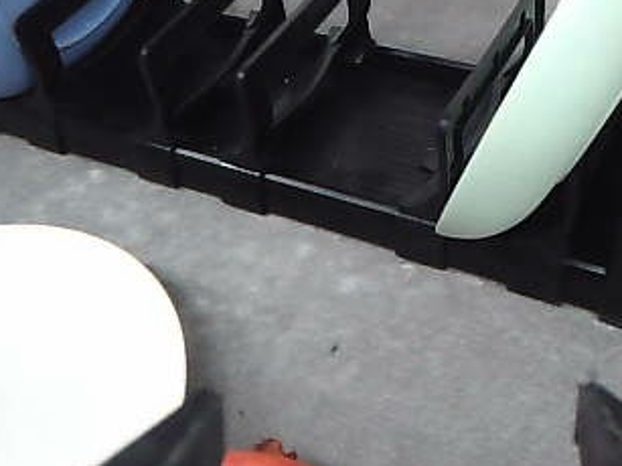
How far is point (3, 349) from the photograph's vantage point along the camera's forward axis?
0.398 meters

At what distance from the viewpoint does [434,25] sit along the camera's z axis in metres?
0.506

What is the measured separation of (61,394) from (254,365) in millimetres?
76

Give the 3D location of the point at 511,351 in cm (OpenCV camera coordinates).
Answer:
(7.7, 4.6, 34.9)

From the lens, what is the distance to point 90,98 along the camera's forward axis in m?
0.488

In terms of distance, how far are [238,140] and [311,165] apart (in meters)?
0.038

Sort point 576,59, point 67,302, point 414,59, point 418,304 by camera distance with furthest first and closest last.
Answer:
point 414,59 > point 67,302 > point 418,304 > point 576,59

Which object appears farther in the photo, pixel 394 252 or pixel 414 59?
pixel 414 59

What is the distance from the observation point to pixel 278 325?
1.251 ft

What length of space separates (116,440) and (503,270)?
162 mm

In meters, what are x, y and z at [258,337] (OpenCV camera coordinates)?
(-0.021, 0.043, 0.379)

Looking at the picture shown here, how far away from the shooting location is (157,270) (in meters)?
0.416

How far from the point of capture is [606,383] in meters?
0.331

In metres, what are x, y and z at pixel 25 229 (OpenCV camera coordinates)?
(-0.123, -0.002, 0.412)

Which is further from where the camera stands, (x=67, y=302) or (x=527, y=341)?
(x=67, y=302)

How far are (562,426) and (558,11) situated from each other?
15.6 centimetres

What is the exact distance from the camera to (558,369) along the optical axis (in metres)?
0.340

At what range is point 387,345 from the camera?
1.190ft

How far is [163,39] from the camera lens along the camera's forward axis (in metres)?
0.403

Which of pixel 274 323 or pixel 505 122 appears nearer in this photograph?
pixel 505 122

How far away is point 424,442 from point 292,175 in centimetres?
13.9

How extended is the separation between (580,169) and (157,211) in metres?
0.215

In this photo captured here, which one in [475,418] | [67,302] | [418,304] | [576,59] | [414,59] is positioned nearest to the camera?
[576,59]
